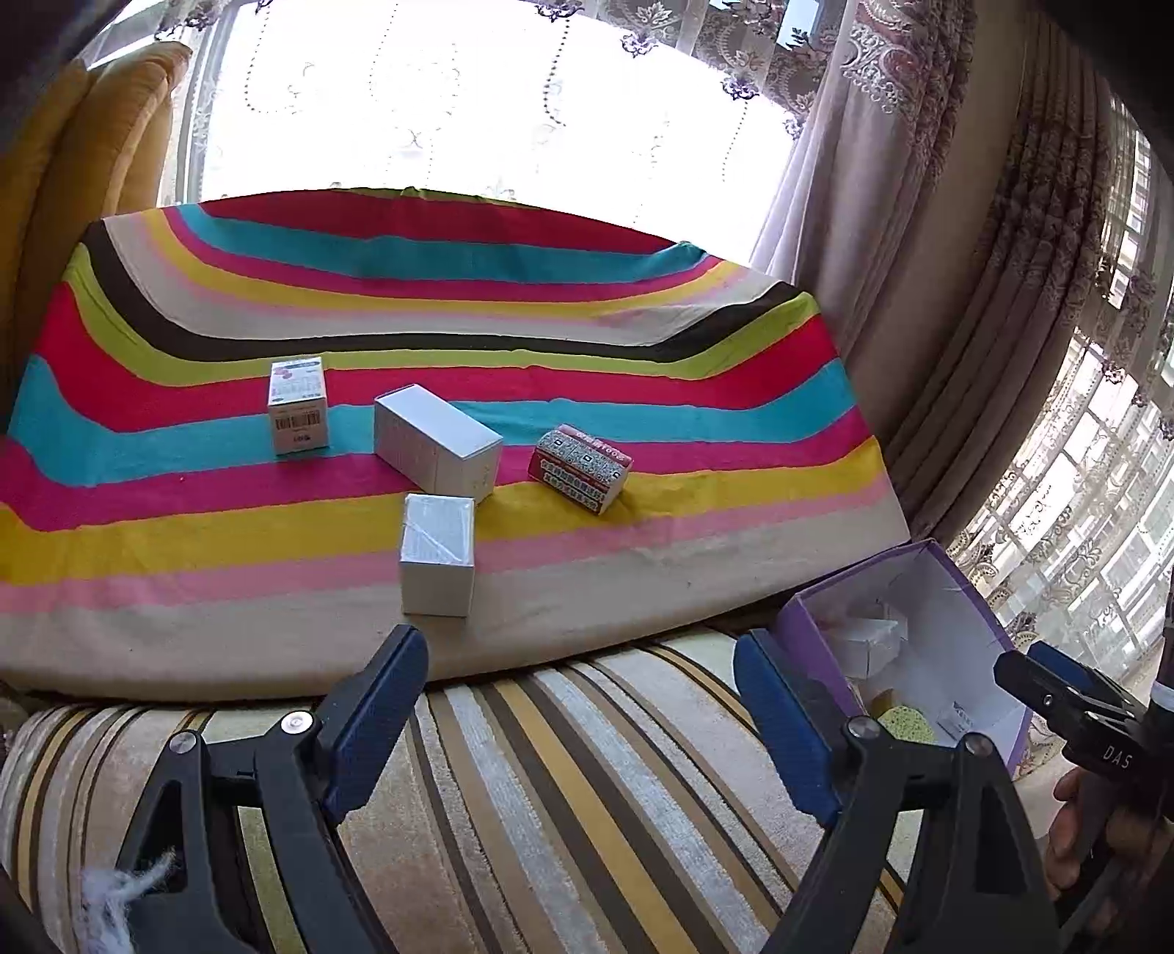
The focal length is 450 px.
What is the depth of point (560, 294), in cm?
60.8
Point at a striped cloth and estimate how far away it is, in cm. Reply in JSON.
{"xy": [266, 577], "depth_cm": 18.7}
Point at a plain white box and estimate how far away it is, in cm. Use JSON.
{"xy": [446, 452], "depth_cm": 23.5}
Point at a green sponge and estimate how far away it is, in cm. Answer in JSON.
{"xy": [907, 723], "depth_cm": 26.6}
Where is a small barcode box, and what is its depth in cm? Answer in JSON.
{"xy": [295, 382], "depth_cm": 24.8}
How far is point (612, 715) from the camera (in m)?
0.17
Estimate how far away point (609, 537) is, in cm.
27.6
